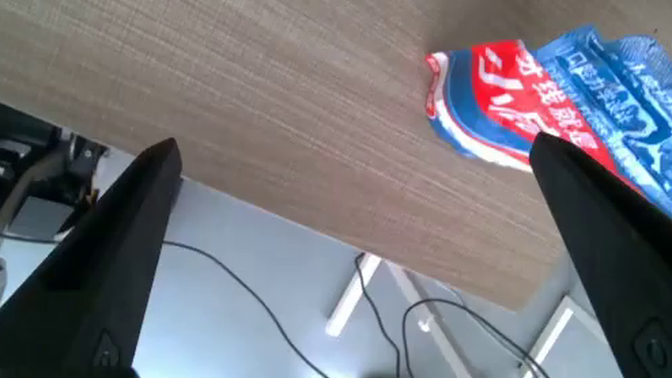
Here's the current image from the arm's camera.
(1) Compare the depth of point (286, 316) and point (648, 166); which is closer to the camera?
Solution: point (648, 166)
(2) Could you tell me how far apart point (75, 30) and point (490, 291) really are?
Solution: 15.8 inches
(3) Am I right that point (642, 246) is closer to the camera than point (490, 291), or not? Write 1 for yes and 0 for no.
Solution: 1
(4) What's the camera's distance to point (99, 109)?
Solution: 11.0 inches
